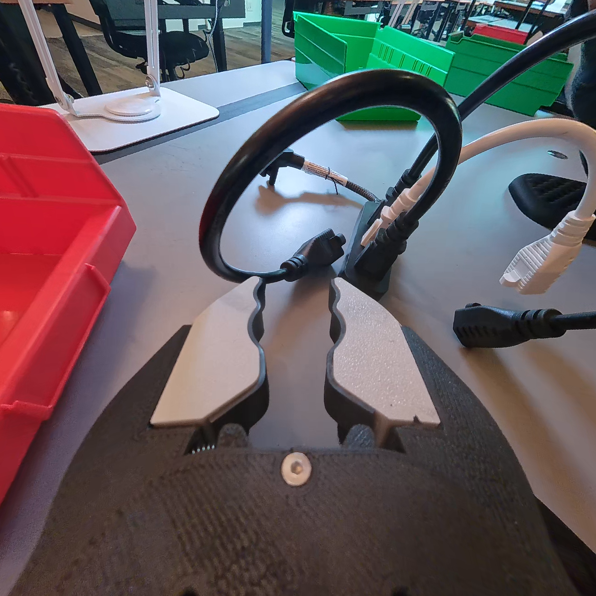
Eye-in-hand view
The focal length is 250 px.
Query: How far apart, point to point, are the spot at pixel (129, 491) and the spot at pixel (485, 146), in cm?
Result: Roughly 20.8 centimeters
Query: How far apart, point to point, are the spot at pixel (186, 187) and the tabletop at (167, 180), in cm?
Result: Roughly 2.5 centimeters
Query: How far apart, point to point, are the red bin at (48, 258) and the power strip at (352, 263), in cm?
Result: Roughly 24.7 centimeters
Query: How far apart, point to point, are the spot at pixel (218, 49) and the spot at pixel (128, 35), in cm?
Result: Roughly 59.6 centimeters
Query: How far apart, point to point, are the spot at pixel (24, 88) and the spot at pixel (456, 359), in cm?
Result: Roughly 224.0 centimeters
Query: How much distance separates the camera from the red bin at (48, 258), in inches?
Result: Roughly 7.9 inches
